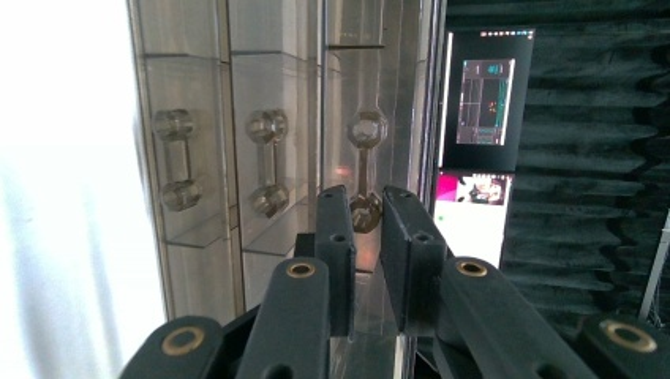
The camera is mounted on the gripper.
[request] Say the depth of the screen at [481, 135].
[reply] 142.5 cm.
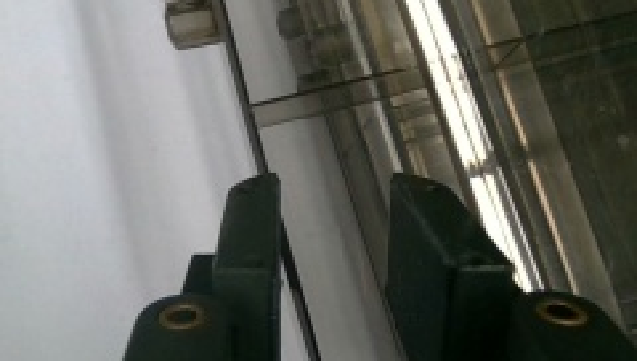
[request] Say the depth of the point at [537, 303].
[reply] 7.3 cm.
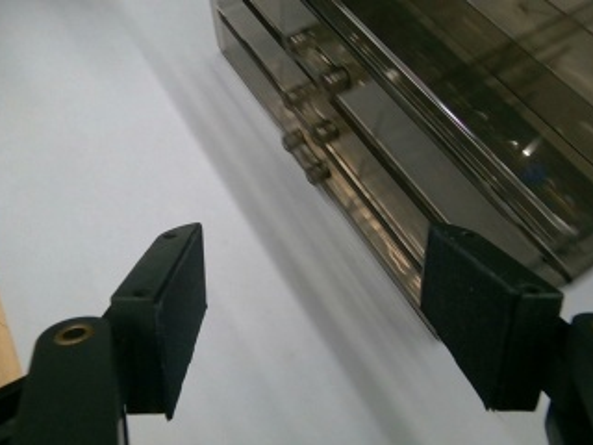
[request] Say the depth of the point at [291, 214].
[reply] 23.3 cm.
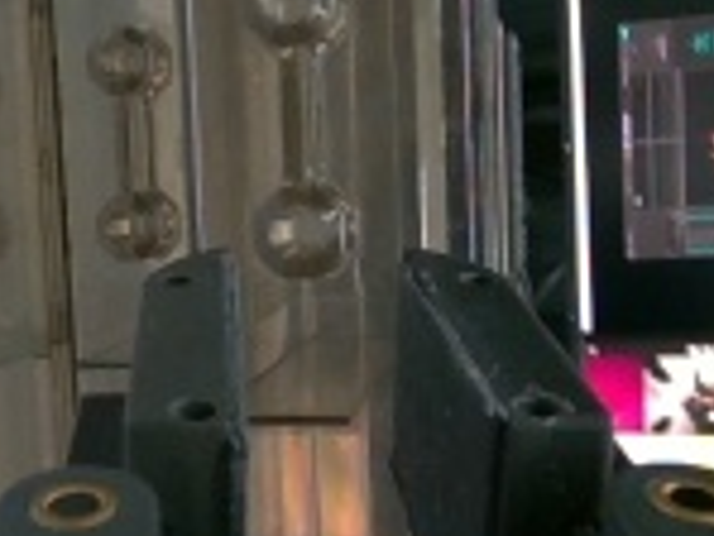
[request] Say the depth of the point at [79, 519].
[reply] 6.6 cm.
